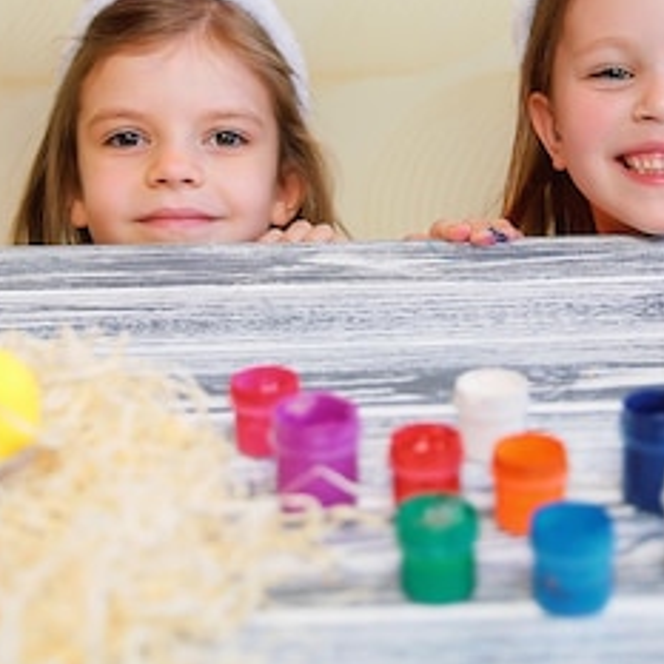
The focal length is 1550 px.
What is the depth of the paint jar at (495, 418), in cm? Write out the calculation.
Opposite edges: (487, 368), (487, 465)
Real size ≈ 5.2 cm
Size in the image = 465 − 368 = 97 px
Distance from the camera = focal length × real size ÷ size in the image = 1550 × 5.2 ÷ 97 = 83.1 cm
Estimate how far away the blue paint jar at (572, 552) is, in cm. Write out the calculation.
Opposite edges: (572, 501), (572, 616)
Real size ≈ 5.0 cm
Size in the image = 616 − 501 = 115 px
Distance from the camera = focal length × real size ÷ size in the image = 1550 × 5.0 ÷ 115 = 67.4 cm
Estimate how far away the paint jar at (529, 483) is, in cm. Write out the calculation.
Opposite edges: (524, 431), (524, 535)
Real size ≈ 5.0 cm
Size in the image = 535 − 431 = 104 px
Distance from the camera = focal length × real size ÷ size in the image = 1550 × 5.0 ÷ 104 = 74.5 cm
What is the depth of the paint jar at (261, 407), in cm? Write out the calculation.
Opposite edges: (264, 364), (264, 458)
Real size ≈ 5.1 cm
Size in the image = 458 − 364 = 94 px
Distance from the camera = focal length × real size ÷ size in the image = 1550 × 5.1 ÷ 94 = 84.1 cm
